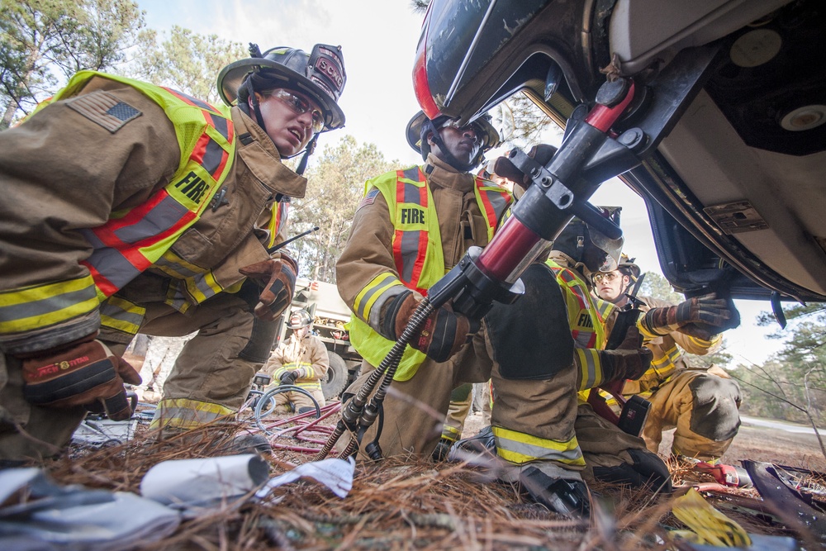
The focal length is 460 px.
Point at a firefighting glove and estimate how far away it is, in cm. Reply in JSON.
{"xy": [79, 377], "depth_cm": 92.2}
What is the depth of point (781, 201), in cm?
113.2
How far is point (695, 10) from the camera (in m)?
0.784
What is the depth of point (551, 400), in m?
1.079
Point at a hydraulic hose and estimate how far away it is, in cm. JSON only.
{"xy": [360, 403], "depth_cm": 99.5}
